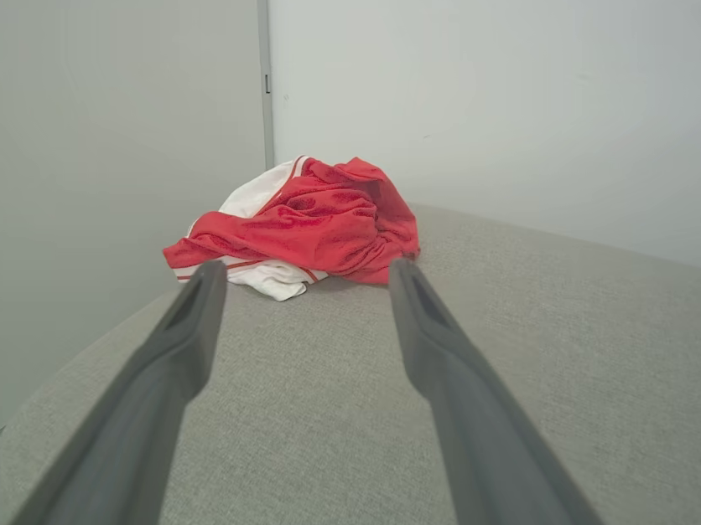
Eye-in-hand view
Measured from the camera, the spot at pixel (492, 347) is 12 in away.
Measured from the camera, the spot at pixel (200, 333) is 3 in away.
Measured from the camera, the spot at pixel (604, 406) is 11 in away.
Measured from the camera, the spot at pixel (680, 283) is 16 in away.
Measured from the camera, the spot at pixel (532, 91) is 25 in away.
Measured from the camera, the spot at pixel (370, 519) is 8 in away.
